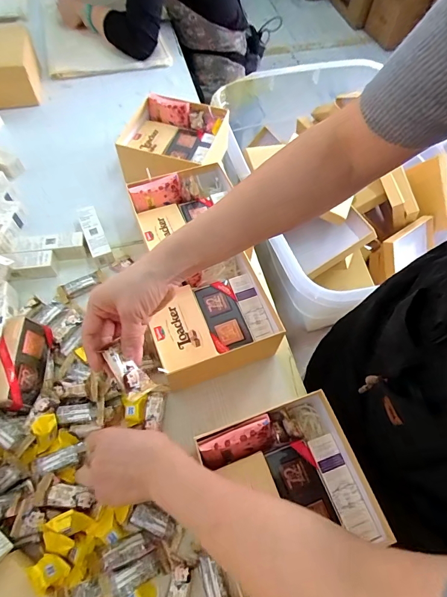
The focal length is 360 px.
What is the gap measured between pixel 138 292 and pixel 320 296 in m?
0.350

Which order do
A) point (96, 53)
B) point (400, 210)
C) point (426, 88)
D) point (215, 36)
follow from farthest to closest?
point (215, 36) → point (96, 53) → point (400, 210) → point (426, 88)

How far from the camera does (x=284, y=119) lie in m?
1.054

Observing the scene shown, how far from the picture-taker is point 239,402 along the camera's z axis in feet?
1.713

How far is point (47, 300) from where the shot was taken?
611 mm

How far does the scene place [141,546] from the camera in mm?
407

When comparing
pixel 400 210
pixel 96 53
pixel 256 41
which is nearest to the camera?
pixel 400 210

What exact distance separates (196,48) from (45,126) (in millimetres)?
575

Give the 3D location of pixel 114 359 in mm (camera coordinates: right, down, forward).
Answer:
(-114, 63, 371)

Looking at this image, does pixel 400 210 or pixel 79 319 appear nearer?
pixel 79 319

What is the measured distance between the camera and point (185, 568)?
1.331ft

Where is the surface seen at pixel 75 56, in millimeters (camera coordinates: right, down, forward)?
(-377, -616, 913)

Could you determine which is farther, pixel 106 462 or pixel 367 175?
pixel 106 462

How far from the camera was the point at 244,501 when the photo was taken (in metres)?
0.288

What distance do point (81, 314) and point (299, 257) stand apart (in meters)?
0.419

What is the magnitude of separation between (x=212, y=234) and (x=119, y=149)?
388 millimetres

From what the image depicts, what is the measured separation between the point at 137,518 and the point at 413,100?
0.493 m

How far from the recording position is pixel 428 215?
851 mm

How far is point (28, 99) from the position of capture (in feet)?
2.801

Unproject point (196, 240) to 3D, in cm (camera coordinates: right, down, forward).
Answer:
(-2.7, -5.8, 35.6)

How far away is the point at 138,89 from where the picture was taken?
88.2 centimetres

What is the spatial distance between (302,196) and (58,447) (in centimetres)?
41.6

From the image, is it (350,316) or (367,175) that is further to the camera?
(350,316)
